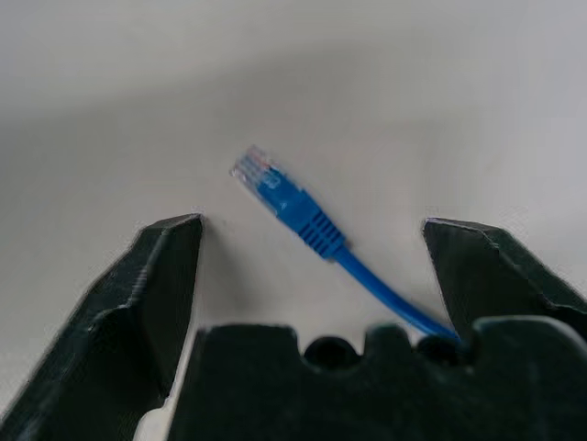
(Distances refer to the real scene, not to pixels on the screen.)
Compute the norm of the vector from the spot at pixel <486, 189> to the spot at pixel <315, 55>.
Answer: 6.7 centimetres
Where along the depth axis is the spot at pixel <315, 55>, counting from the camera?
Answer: 11.2 centimetres
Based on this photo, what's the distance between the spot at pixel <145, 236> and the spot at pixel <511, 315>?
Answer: 7.3 centimetres
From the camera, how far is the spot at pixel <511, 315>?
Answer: 6.7 centimetres
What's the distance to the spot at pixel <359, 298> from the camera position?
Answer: 11.0 centimetres
